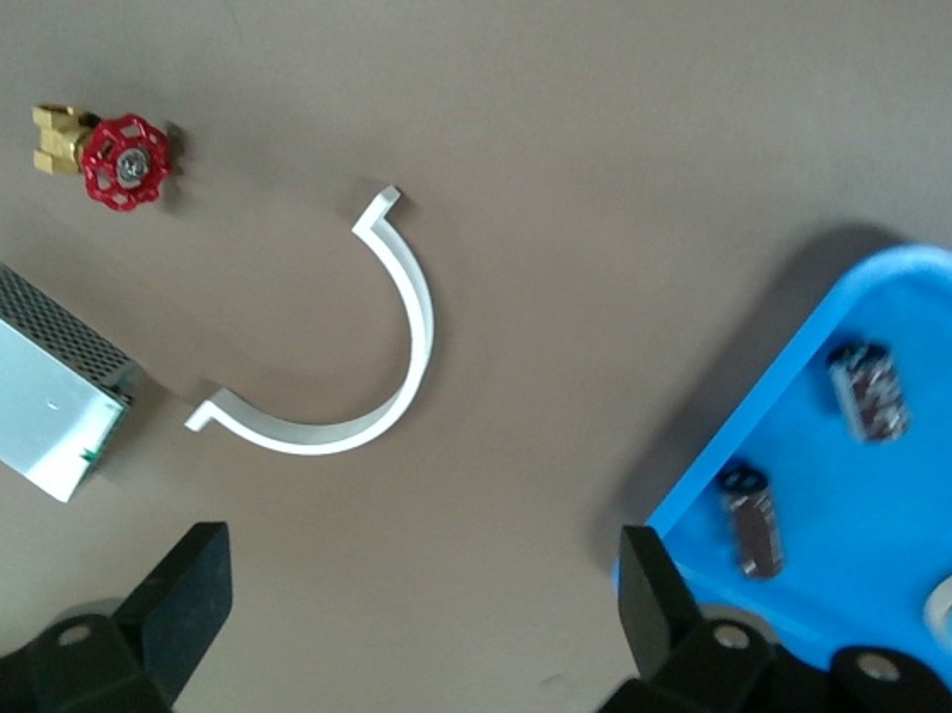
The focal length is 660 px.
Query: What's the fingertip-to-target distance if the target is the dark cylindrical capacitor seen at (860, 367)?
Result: Around 264mm.
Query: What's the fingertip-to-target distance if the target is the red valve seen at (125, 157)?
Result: Around 280mm.
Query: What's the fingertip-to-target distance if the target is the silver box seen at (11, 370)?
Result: Around 354mm.
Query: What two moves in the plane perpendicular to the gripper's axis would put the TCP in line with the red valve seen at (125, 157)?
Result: 167mm to the left / 126mm up.
